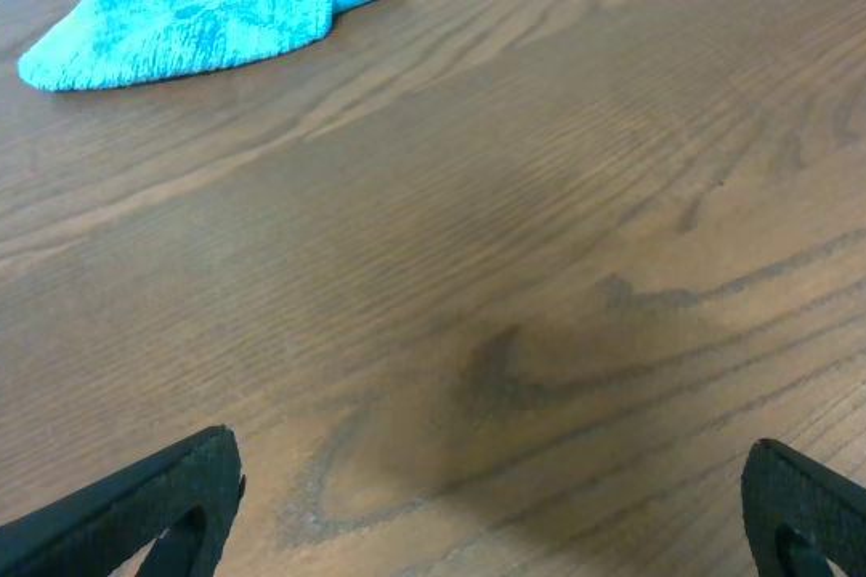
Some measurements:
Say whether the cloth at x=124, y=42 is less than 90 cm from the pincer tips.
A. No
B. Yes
B. Yes
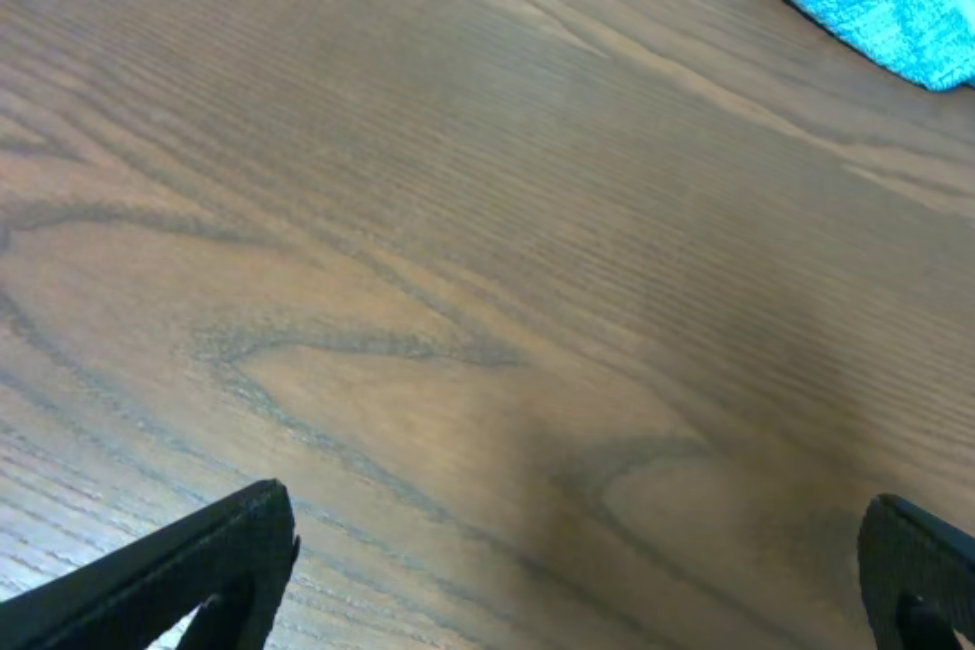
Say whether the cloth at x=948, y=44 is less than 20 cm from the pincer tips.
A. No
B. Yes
A. No
